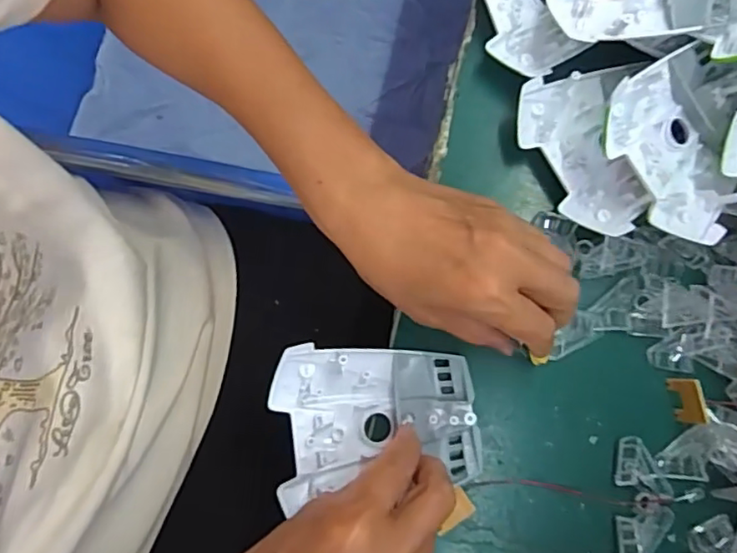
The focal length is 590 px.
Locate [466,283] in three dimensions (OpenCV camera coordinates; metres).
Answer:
(0.047, 0.003, 0.278)

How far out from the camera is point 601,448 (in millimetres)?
344

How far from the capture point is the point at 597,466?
34.3 cm

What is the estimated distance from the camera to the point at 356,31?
0.792m

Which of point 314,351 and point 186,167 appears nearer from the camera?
point 314,351

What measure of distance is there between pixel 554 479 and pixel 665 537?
0.226ft

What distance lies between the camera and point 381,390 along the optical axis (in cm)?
34.9

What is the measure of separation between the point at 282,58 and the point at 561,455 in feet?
0.893

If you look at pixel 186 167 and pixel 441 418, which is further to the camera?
pixel 186 167

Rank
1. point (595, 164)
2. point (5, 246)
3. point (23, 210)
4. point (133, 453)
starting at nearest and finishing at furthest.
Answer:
point (5, 246) → point (23, 210) → point (595, 164) → point (133, 453)

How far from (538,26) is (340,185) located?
0.183 metres

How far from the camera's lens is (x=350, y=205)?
29.3 cm

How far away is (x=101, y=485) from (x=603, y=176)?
1.185 ft

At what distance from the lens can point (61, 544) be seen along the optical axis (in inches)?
14.73

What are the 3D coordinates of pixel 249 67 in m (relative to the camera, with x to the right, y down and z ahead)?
(-0.061, -0.108, 0.301)

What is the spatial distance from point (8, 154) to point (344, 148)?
0.171m

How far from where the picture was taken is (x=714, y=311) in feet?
1.074

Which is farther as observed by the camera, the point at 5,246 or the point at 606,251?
the point at 606,251

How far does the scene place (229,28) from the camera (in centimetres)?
30.4

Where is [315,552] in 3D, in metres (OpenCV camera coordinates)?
(-0.021, 0.114, 0.263)

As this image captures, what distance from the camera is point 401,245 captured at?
0.287m

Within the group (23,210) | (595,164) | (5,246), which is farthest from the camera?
(595,164)

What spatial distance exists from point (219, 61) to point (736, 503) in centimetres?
37.2
